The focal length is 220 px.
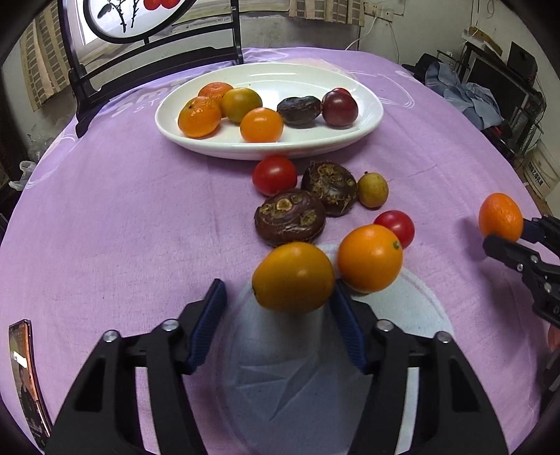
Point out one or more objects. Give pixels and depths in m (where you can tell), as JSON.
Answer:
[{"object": "orange fruit", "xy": [370, 258], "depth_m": 0.097}, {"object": "yellow-orange fruit", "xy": [293, 276], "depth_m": 0.095}, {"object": "phone", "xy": [26, 377]}, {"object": "small yellow-green fruit", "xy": [372, 190], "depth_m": 0.141}, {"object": "white oval plate", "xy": [368, 118]}]

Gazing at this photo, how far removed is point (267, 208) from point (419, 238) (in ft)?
0.383

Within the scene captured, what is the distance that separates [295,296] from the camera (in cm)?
9.4

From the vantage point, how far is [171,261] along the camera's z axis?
0.130 meters

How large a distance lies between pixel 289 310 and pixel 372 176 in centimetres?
10.8

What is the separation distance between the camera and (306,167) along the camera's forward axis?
0.173m

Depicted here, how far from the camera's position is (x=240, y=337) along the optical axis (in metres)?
0.107

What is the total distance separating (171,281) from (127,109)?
338mm

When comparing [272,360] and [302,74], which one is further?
[302,74]

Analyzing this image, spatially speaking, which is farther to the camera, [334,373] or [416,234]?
[416,234]

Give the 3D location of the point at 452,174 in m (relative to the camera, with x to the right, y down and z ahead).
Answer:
(0.201, -0.064, 0.179)

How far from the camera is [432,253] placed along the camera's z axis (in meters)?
0.132

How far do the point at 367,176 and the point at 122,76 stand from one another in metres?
0.478

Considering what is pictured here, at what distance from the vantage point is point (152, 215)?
0.488ft

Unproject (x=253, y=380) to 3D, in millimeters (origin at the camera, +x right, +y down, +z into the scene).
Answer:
(-12, 80, 94)

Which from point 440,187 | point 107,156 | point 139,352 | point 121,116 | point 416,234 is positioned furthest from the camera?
point 121,116

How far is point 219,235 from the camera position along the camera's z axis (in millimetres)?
140

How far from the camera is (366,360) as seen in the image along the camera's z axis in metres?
0.060
